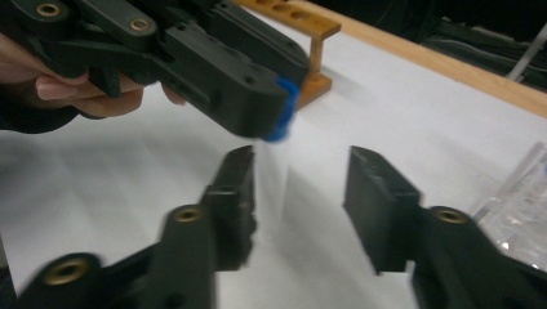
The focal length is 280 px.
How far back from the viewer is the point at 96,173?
0.275 metres

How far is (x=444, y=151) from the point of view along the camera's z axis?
292 millimetres

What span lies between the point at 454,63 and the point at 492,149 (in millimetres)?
214

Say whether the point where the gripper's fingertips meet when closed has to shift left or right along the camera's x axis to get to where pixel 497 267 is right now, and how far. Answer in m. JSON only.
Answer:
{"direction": "right", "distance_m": 0.034}

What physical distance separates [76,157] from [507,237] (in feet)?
1.216

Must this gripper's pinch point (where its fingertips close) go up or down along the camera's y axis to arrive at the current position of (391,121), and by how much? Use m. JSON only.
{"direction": "up", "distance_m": 0.044}

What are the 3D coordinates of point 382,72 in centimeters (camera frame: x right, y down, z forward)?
(15.3, -11.4, 39.2)

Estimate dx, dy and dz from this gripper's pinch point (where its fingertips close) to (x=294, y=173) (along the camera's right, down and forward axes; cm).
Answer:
(1.2, 1.2, 16.2)

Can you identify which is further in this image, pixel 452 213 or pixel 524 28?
pixel 524 28

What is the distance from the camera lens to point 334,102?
347 mm

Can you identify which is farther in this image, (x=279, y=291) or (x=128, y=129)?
(x=128, y=129)

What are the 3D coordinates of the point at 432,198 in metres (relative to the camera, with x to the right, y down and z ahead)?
(0.145, 0.041, 0.253)

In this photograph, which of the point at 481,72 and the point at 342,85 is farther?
the point at 481,72

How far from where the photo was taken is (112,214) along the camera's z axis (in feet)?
0.798

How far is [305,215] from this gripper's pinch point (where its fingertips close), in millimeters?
140

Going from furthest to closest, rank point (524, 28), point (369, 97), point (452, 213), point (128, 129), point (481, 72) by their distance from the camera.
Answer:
point (524, 28)
point (481, 72)
point (369, 97)
point (128, 129)
point (452, 213)

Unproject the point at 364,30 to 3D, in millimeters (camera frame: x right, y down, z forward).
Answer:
(171, -233, 524)

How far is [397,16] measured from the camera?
4.637 ft

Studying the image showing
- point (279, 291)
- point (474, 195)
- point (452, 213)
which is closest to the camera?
point (452, 213)

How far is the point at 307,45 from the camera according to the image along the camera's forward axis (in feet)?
1.449

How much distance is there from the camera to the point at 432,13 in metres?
1.444

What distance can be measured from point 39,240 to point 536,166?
0.375m

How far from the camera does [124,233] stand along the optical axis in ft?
0.760

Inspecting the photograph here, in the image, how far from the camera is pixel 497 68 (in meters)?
1.507

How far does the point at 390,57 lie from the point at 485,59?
62.34 inches

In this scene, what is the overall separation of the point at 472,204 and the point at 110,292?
0.286 metres

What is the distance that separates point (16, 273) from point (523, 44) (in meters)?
2.358
